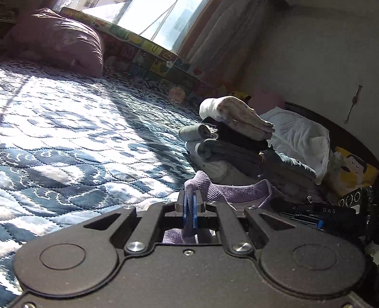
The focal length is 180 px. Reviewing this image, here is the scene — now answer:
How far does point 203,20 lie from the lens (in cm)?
142.4

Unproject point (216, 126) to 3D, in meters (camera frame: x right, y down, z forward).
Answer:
(0.071, -0.069, 0.454)

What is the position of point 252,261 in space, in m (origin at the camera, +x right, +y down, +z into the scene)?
(0.023, 0.040, 0.054)

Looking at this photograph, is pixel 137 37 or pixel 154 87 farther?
pixel 154 87

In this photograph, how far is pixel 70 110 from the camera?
14.95 inches

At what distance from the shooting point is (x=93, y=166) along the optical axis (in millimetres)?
254

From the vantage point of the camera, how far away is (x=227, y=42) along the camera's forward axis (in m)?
1.575

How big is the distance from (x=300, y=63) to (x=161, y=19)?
1.383 meters

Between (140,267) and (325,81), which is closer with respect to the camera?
(140,267)

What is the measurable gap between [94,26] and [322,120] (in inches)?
77.59

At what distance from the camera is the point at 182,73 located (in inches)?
63.87

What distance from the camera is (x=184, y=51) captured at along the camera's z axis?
1555mm

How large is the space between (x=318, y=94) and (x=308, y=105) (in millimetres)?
149

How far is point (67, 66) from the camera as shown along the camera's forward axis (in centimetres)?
72.8

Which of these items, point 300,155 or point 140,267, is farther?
point 300,155

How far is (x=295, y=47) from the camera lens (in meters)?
1.408

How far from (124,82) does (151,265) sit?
1.402 meters

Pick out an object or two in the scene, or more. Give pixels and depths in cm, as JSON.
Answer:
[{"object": "bed", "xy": [68, 147], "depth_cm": 25.7}, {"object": "mauve pillow", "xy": [58, 40], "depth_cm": 60.8}]
